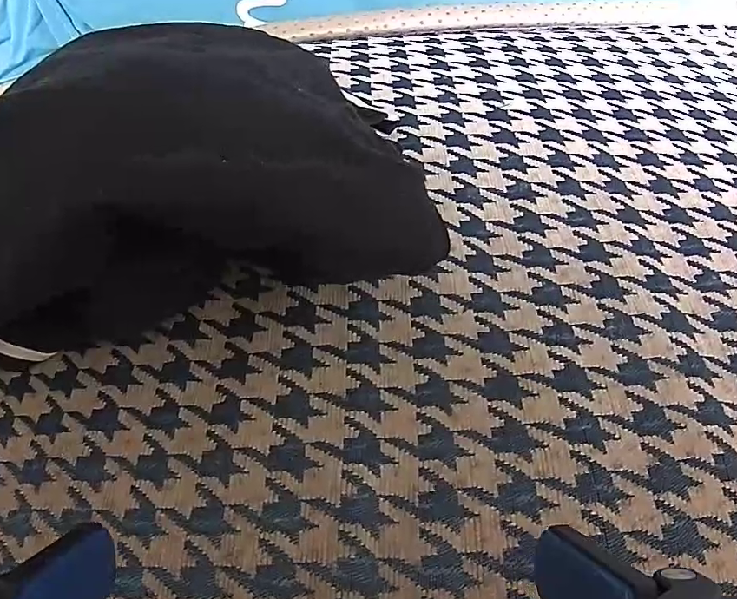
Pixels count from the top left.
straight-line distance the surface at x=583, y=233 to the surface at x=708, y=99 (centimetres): 17.0
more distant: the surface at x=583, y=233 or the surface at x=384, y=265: surface at x=583, y=233
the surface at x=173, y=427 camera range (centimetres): 22.4
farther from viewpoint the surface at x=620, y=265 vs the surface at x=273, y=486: surface at x=620, y=265
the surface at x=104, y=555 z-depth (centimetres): 11.9
